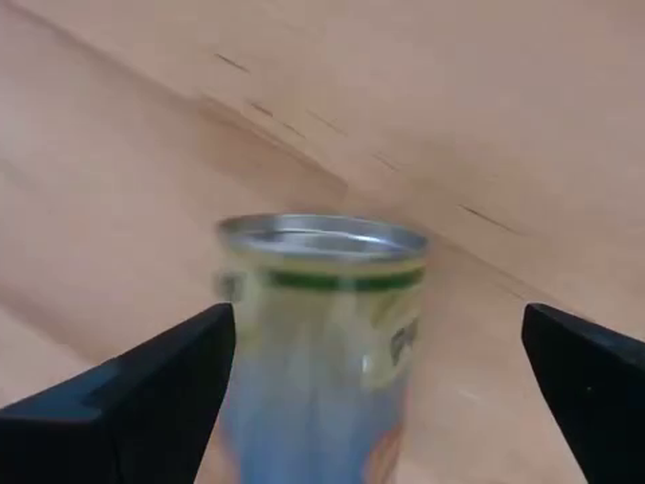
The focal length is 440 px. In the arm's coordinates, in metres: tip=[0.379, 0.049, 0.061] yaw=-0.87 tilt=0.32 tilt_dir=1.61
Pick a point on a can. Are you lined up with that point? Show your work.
Can: at (323, 276)
Where the gripper would land: (411, 272)
Error right in the picture: about -0.026 m
Error up in the picture: about 0.003 m
Picture right, in the arm's axes = (cos(yaw), sin(yaw)) = (cos(-0.87), sin(-0.87)) = (0.645, -0.764)
Picture up, in the arm's axes = (-sin(yaw), cos(yaw)) = (0.764, 0.645)
Move = error right * picture right + error up * picture up = -0.026 * (0.645, -0.764) + 0.003 * (0.764, 0.645) = (-0.014, 0.022) m
Goal = tip + move = (0.379, 0.049) + (-0.014, 0.022) = (0.365, 0.071) m
Distance to move = sqrt((-0.014)^2 + 0.022^2) = 0.026 m
Lined up (within 0.02 m)? 0.026 >= 0.02, so no
